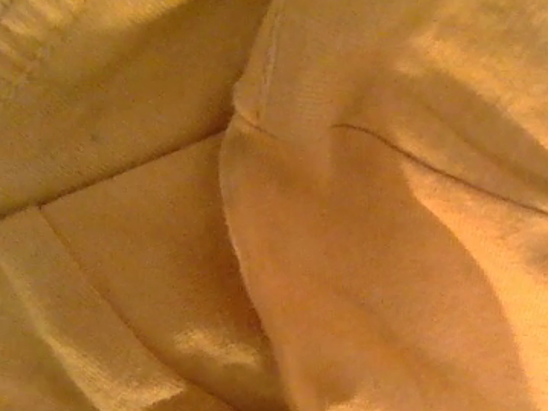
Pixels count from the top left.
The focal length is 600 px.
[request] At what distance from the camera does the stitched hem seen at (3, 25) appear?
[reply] About 8cm.
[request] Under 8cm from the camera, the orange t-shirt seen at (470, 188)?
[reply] No.
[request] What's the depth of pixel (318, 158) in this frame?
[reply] About 9cm.
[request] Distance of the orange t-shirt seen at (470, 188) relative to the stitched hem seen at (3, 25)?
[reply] About 7cm.
